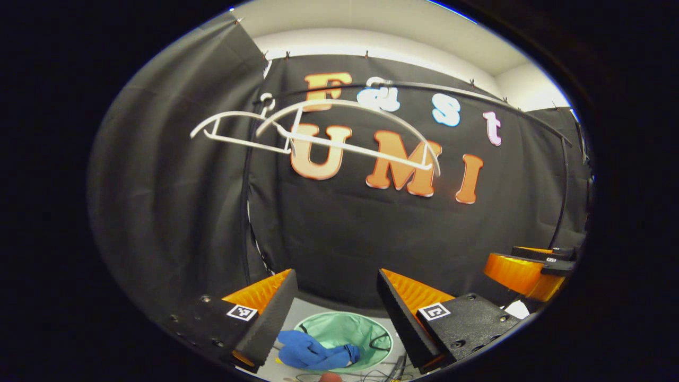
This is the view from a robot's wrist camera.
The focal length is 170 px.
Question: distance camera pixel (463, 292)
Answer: 0.816 m

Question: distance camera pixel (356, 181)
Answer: 0.836 m

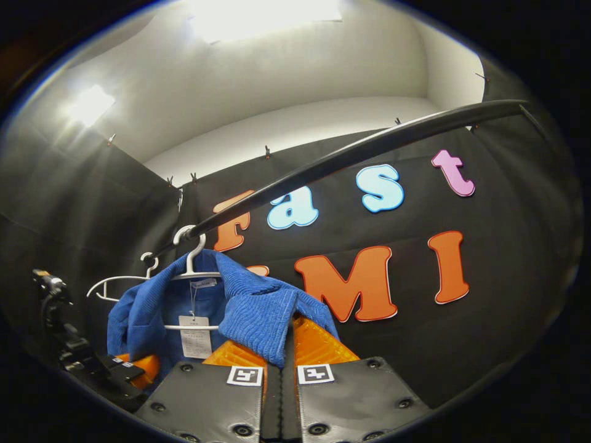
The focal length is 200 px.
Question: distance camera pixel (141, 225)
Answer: 0.797 m

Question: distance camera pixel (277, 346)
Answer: 0.083 m

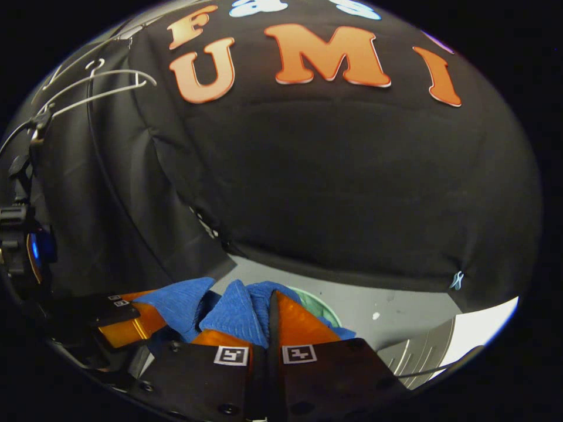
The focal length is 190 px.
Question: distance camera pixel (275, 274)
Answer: 1.056 m

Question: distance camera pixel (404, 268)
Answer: 0.841 m

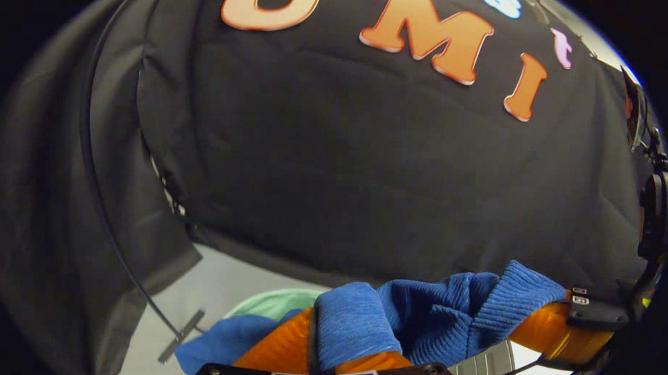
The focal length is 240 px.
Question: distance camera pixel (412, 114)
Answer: 0.619 m

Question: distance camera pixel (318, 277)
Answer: 0.894 m

